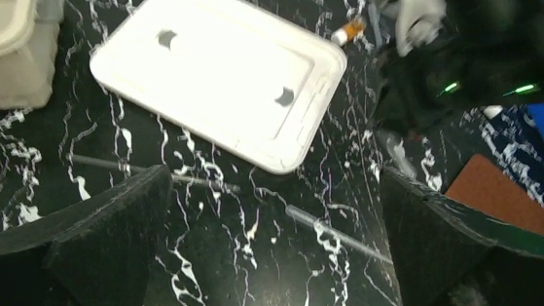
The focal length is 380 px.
Which of the orange-capped vial or the white lid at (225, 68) would come nearer the other if slid rightward in the camera's view?

the white lid

If the orange-capped vial slid into the white lid, which way would the white lid get knocked from the camera's view, left or right?

left

